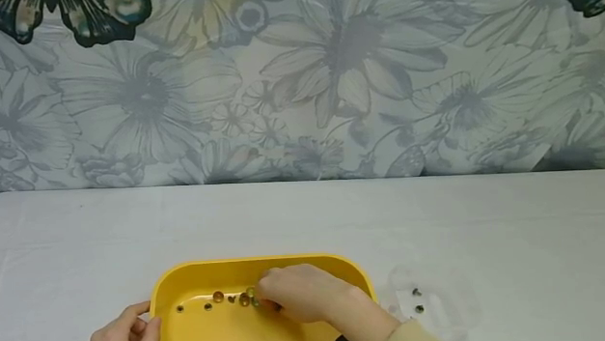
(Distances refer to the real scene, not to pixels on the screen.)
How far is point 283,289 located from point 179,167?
300mm

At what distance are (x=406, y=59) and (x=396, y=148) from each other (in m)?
0.154

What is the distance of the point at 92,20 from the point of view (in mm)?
460

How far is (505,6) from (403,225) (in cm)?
31.1

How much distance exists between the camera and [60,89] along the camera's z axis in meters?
0.501

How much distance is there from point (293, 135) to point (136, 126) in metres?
0.221

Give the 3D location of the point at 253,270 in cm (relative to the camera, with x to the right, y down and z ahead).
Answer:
(-6.0, 13.8, 54.9)

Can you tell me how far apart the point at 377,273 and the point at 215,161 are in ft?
0.967

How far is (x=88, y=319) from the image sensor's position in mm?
503

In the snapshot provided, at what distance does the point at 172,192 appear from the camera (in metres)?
0.669

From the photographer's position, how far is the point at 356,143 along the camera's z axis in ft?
2.189

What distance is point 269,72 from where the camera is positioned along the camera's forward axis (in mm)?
573

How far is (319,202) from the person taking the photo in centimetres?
67.2

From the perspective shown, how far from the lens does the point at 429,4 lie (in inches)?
19.88

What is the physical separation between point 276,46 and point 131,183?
1.030ft

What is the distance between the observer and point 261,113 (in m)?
0.627

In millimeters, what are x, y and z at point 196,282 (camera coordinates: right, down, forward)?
(-126, 150, 523)

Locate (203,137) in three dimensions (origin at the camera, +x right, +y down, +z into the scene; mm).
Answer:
(-139, -51, 623)
